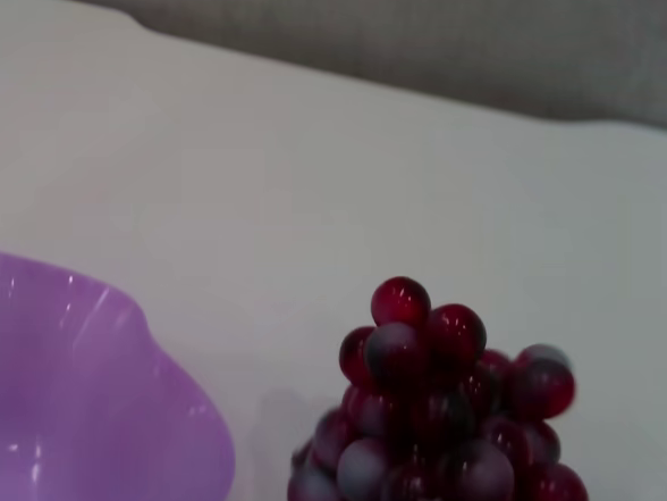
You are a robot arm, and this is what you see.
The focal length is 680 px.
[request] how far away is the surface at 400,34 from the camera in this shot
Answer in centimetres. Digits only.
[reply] 50.1
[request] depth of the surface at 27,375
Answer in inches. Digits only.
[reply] 10.0
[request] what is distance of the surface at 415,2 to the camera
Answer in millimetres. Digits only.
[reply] 482
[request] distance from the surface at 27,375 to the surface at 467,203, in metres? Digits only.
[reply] 0.257
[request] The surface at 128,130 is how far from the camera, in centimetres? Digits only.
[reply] 45.3
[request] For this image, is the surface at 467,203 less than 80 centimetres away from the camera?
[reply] yes
